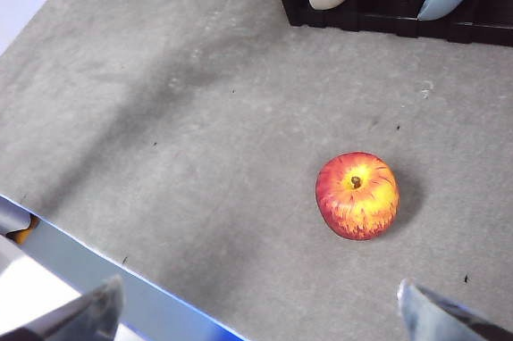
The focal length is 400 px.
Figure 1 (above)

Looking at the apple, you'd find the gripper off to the left in this shot.
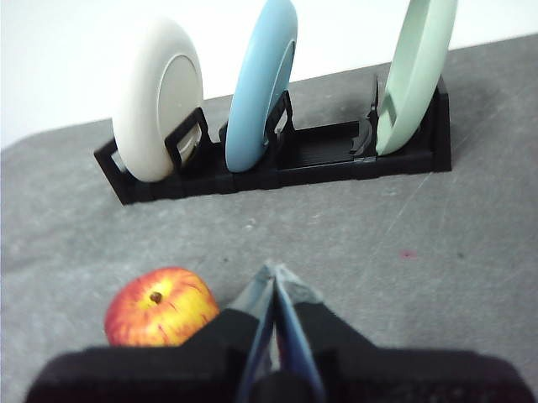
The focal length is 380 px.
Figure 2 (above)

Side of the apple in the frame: left.
